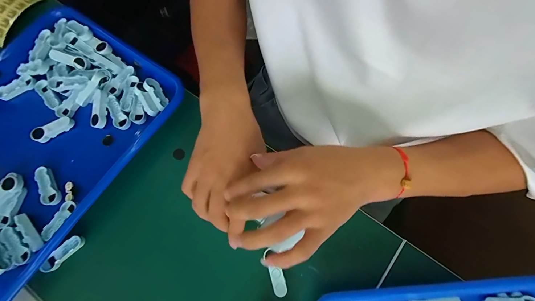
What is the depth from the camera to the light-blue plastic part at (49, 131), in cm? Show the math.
Edges: (31, 139), (74, 120)
True size parallel to the image plane ≈ 6.1 cm
Size in pixels = sqrt((74 - 31)^2 + (139 - 120)^2) = 47 px
Focal length ≈ 250 px
Depth = focal length * true size / size in pixels = 250 * 6.1 / 47 = 32.4 cm
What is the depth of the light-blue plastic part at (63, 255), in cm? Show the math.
Edges: (42, 272), (81, 237)
True size parallel to the image plane ≈ 6.0 cm
Size in pixels = sqrt((81 - 42)^2 + (272 - 237)^2) = 52 px
Depth = focal length * true size / size in pixels = 250 * 6.0 / 52 = 28.8 cm
